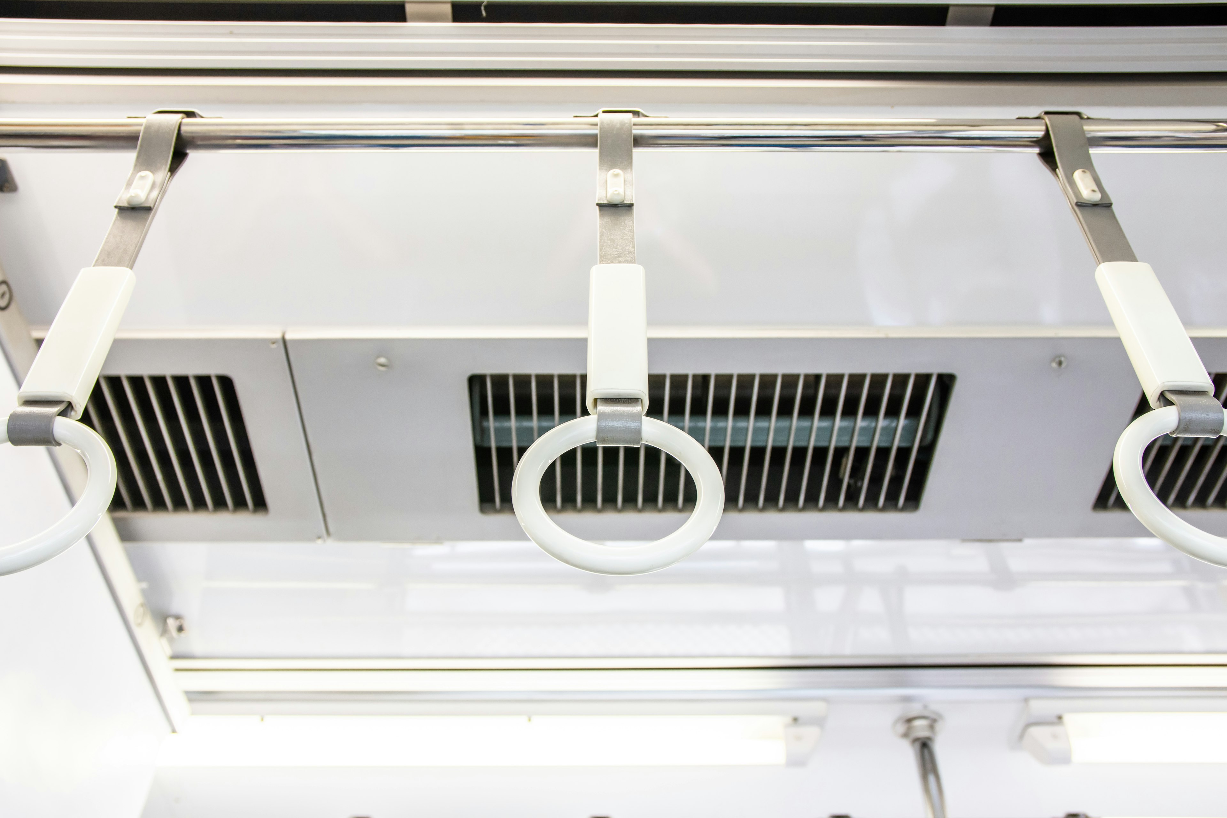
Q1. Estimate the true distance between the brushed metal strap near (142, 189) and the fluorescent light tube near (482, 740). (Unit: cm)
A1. 93.1

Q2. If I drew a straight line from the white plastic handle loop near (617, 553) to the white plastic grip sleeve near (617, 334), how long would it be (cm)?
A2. 13.3

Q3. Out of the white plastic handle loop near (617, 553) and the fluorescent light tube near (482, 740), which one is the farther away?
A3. fluorescent light tube

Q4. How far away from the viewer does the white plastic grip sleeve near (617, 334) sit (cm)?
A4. 51.9

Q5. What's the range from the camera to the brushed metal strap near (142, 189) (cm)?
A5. 62.7

